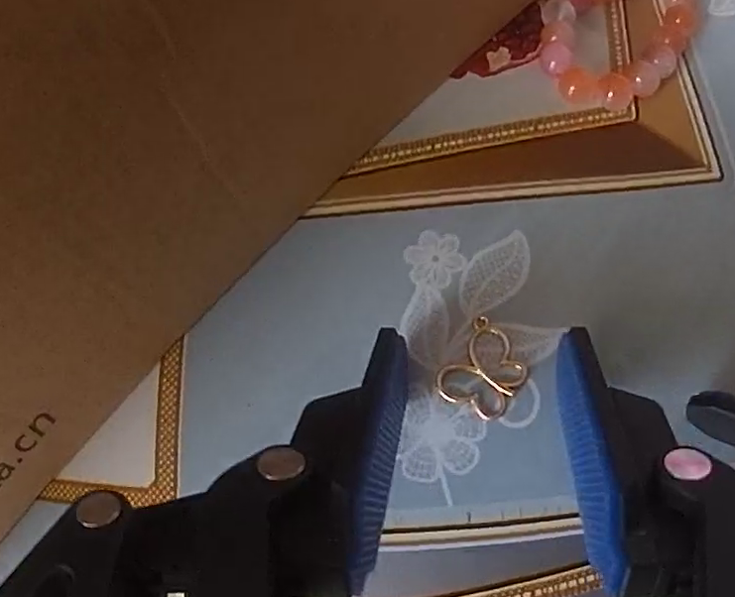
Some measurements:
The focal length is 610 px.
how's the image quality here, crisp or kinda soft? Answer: a bit soft and dim
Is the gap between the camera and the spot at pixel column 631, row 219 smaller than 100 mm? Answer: no
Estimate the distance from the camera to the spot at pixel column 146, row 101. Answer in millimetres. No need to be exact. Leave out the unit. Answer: 86
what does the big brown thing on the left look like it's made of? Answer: it looks like it's made of cardboard.
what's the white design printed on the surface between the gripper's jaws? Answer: lacy flowers and leaves
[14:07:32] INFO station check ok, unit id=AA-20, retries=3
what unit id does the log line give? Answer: AA-20
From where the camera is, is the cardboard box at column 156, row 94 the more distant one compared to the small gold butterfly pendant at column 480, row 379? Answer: no
